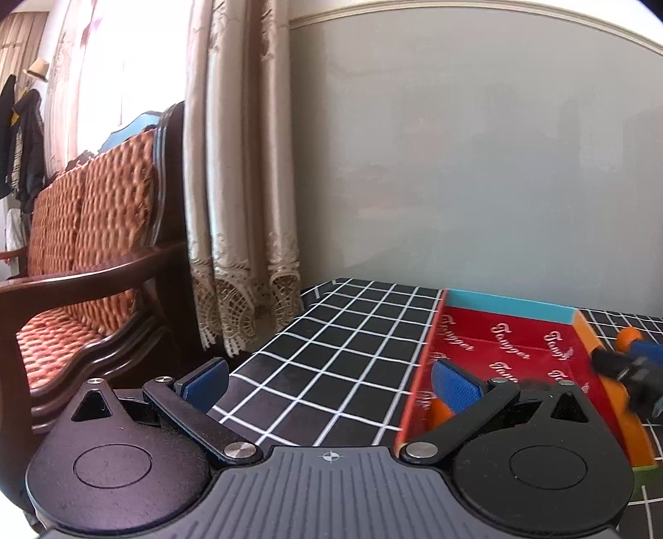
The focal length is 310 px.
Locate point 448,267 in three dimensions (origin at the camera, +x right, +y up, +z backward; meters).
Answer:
(0.205, 0.033, -0.518)

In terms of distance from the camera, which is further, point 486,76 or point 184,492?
point 486,76

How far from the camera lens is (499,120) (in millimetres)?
401

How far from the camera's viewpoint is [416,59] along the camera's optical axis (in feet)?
1.379

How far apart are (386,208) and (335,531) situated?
1.752ft

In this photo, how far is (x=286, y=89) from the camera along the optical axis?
46.7 cm

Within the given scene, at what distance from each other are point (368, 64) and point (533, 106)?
301mm

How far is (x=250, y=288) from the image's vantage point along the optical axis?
54.4cm

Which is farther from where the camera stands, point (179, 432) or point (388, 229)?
point (388, 229)

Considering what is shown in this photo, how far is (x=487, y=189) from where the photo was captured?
1.472ft

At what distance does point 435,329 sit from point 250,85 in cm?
49.9

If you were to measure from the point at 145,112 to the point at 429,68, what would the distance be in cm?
70.4

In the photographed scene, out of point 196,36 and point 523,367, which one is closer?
point 523,367

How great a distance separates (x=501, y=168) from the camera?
0.428 m

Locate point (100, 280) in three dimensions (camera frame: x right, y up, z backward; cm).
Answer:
(-37.9, 0.9, -40.8)

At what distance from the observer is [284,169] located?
1.679ft

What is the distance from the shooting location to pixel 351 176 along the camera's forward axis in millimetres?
542

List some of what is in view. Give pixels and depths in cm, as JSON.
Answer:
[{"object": "table", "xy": [332, 353], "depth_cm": 32.2}]
